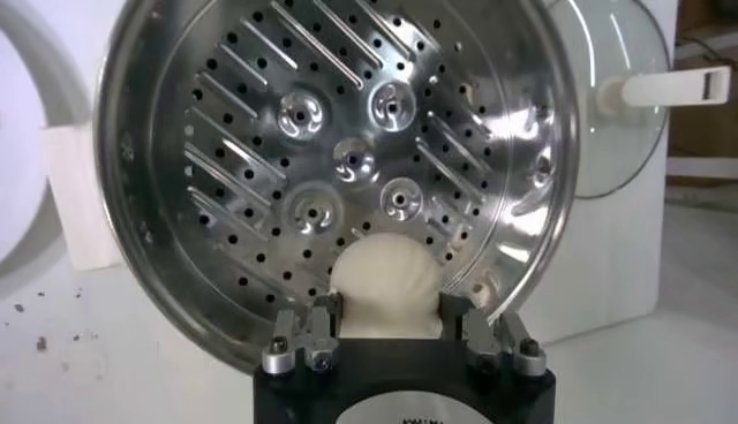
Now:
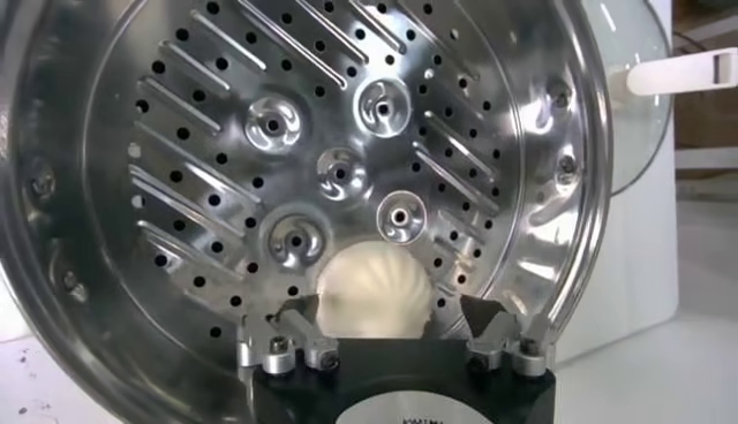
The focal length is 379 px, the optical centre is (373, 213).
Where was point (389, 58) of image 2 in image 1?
[400, 64]
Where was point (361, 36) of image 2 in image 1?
[378, 45]
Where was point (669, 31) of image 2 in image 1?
[671, 44]
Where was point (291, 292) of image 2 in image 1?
[305, 254]
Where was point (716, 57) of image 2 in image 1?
[708, 74]
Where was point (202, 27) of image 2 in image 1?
[248, 32]
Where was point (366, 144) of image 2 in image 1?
[376, 136]
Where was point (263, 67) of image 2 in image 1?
[295, 67]
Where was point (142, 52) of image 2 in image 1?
[200, 51]
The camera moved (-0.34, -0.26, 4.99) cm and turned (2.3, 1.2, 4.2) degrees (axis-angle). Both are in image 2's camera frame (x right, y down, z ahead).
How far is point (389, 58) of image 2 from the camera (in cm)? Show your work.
Match in image 1: (400, 64)
Lens distortion: small
Without the rotation = (400, 64) rotated by (-2.3, -1.2, -4.2) degrees = (381, 80)
Shift in y = 80 - 58 = 22 px
Pixels from centre = 80 - 213 = -133 px
Depth = (focal length · move down - pixels from centre · move ahead) / shift = (379 · (-0.26) - (-133) · 4.99) / 22 = (-98.54 - (-663.67)) / 22 = 565.13 / 22 = 25.7 cm
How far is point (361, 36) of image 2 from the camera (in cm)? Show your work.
Match in image 1: (378, 45)
Lens distortion: small
Without the rotation = (378, 45) rotated by (-2.3, -1.2, -4.2) degrees = (358, 63)
Shift in y = 63 - 36 = 27 px
Pixels from centre = 63 - 213 = -150 px
Depth = (focal length · move down - pixels from centre · move ahead) / shift = (379 · (-0.26) - (-150) · 4.99) / 27 = (-98.54 - (-748.5)) / 27 = 649.96 / 27 = 24.1 cm
